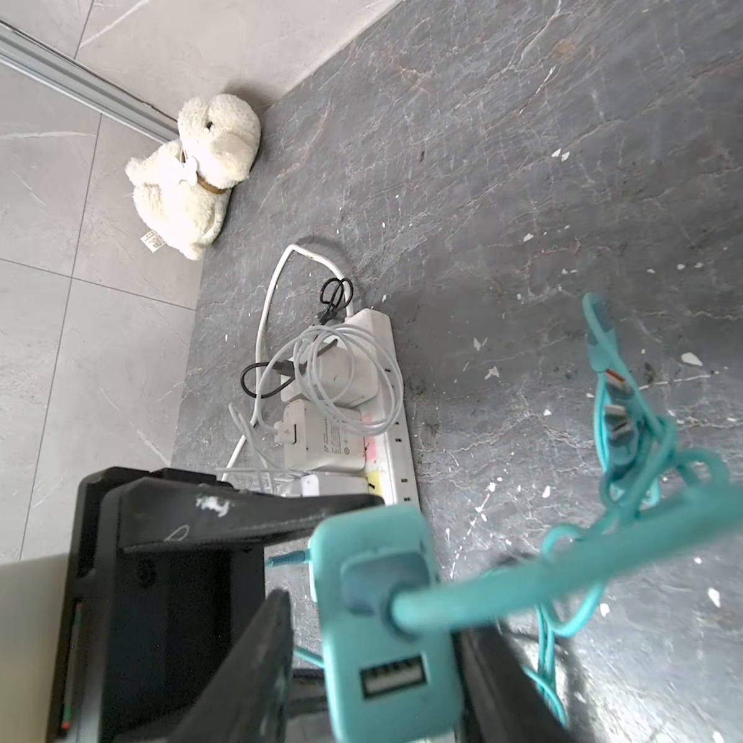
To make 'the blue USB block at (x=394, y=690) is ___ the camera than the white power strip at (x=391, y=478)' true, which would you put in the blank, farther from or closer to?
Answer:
closer to
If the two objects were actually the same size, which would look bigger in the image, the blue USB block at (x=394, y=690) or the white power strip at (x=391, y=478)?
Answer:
the blue USB block
